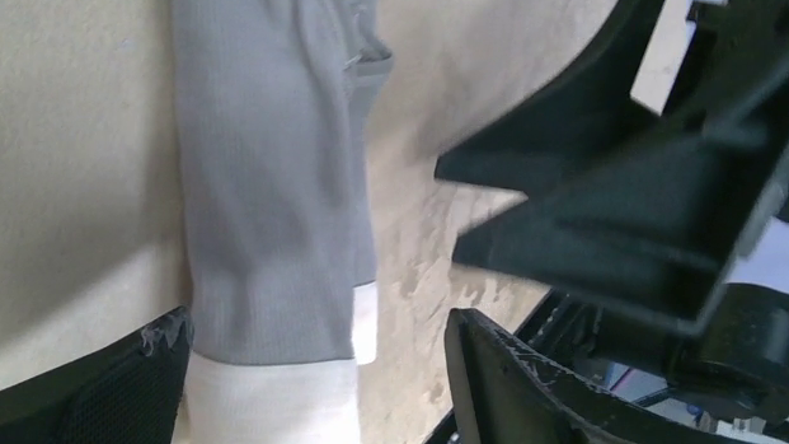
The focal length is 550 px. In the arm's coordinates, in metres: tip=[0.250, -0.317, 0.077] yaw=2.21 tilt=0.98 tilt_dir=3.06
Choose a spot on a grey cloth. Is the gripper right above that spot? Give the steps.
Grey cloth: at (281, 56)
Spot straight below the gripper: (247, 291)
Gap right in the picture ≈ 0.017 m
Gap up in the picture ≈ 0.075 m
Picture right, in the arm's axes = (cos(yaw), sin(yaw)) = (cos(2.21), sin(2.21)) = (-0.597, 0.803)
Picture up, in the arm's axes = (-sin(yaw), cos(yaw)) = (-0.803, -0.597)
Move = gap right * picture right + gap up * picture up = 0.017 * (-0.597, 0.803) + 0.075 * (-0.803, -0.597) = (-0.070, -0.031) m
New position = tip + move = (0.250, -0.317) + (-0.070, -0.031) = (0.180, -0.348) m
Length of the move = sqrt((-0.070)^2 + (-0.031)^2) = 0.077 m
Lined up (within 0.02 m)? 0.077 >= 0.02, so no
